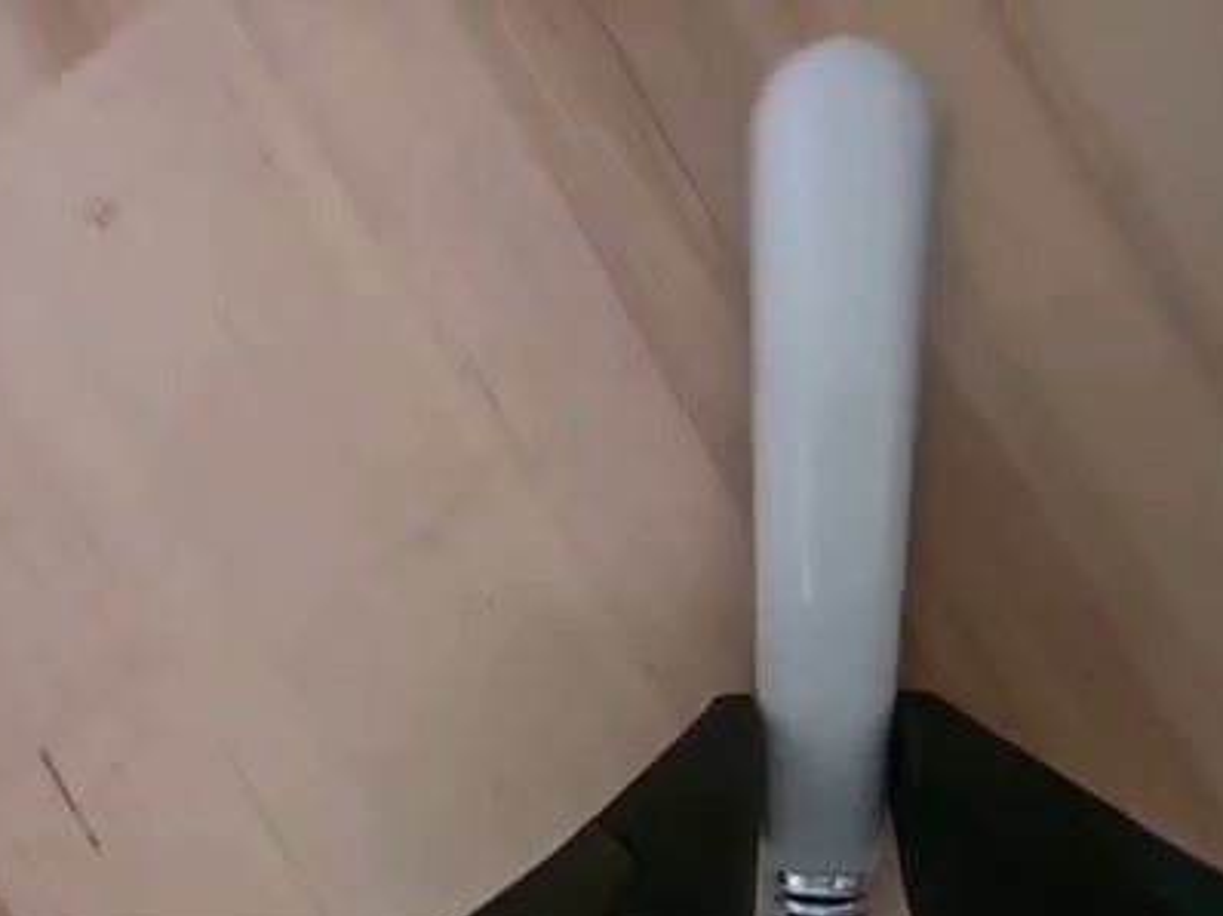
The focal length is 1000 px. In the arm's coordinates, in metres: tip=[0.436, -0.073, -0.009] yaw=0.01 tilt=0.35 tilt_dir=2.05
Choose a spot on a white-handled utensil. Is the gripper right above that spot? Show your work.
White-handled utensil: pixel (840, 370)
Going straight down, the gripper lands at: (835, 725)
Error right in the picture ≈ 0.001 m
Error up in the picture ≈ 0.036 m
Picture right, in the arm's axes = (cos(yaw), sin(yaw)) = (cos(0.01), sin(0.01)) = (1.000, 0.010)
Picture up, in the arm's axes = (-sin(yaw), cos(yaw)) = (-0.010, 1.000)
Move = error right * picture right + error up * picture up = 0.001 * (1.000, 0.010) + 0.036 * (-0.010, 1.000) = (0.001, 0.036) m
New position = tip + move = (0.436, -0.073) + (0.001, 0.036) = (0.437, -0.037) m
Length of the move = sqrt(0.001^2 + 0.036^2) = 0.036 m
Lined up (within 0.02 m)? 0.036 >= 0.02, so no
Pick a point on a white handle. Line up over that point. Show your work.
White handle: pixel (828, 806)
Going straight down, the gripper lands at: (835, 725)
Error right in the picture ≈ 0.000 m
Error up in the picture ≈ -0.006 m
Picture right, in the arm's axes = (cos(yaw), sin(yaw)) = (cos(0.01), sin(0.01)) = (1.000, 0.010)
Picture up, in the arm's axes = (-sin(yaw), cos(yaw)) = (-0.010, 1.000)
Move = error right * picture right + error up * picture up = 0.000 * (1.000, 0.010) + (-0.006) * (-0.010, 1.000) = (0.000, -0.006) m
New position = tip + move = (0.436, -0.073) + (0.000, -0.006) = (0.436, -0.079) m
Length of the move = sqrt(0.000^2 + (-0.006)^2) = 0.006 m
Already lined up (within 0.02 m)? 0.006 < 0.02, so yes
